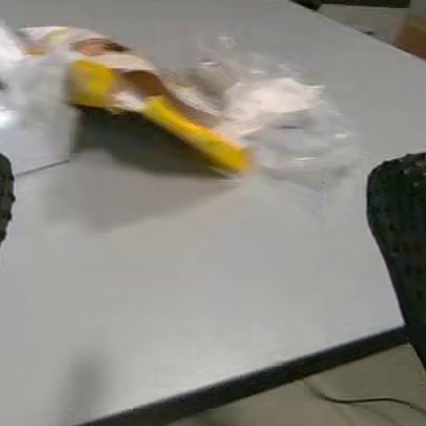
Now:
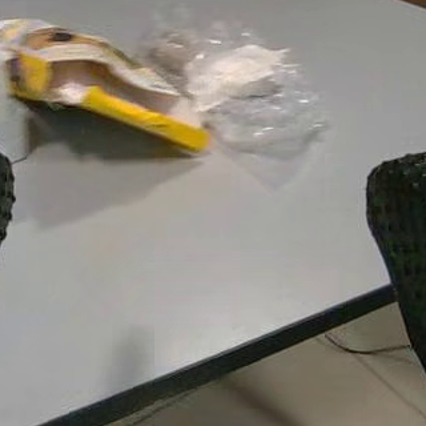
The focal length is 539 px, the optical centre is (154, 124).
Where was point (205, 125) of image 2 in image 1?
[245, 149]
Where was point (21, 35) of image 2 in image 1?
[69, 42]
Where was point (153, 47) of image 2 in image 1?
[193, 70]
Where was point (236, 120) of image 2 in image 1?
[273, 147]
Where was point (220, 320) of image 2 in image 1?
[270, 335]
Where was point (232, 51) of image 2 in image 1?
[269, 81]
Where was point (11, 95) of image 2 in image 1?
[62, 97]
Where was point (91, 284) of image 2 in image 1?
[142, 288]
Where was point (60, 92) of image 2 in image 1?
[121, 98]
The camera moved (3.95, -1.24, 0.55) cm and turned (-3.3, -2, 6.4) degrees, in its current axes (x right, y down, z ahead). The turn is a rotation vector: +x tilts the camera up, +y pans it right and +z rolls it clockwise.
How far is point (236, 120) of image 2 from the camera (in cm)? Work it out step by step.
In image 1: (273, 147)
Lens distortion: small
Without the rotation = (273, 147) rotated by (3.3, 2, -6.4) degrees = (293, 101)
Parallax in x = 293 - 236 = 57 px
Pixels from centre = 293 - 154 = 139 px
Depth = (focal length * move right - pixels from centre * move ahead) / parallax = (539 * 3.95 - 139 * 0.55) / 57 = (2129.05 - 76.45) / 57 = 2052.6 / 57 = 36.0 cm
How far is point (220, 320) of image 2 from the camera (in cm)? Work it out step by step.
In image 1: (270, 335)
Lens distortion: small
Without the rotation = (270, 335) rotated by (3.3, 2, -6.4) degrees = (308, 287)
Parallax in x = 308 - 220 = 88 px
Pixels from centre = 308 - 154 = 154 px
Depth = (focal length * move right - pixels from centre * move ahead) / parallax = (539 * 3.95 - 154 * 0.55) / 88 = (2129.05 - 84.7) / 88 = 2044.35 / 88 = 23.2 cm
